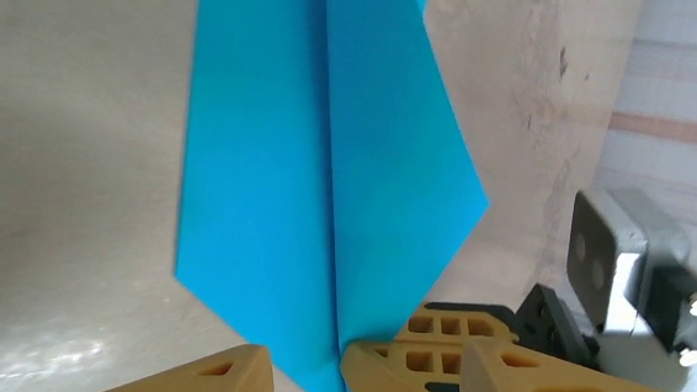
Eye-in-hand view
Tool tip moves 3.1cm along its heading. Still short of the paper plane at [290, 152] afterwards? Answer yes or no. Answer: Yes
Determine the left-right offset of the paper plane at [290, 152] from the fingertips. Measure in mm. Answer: left: 22
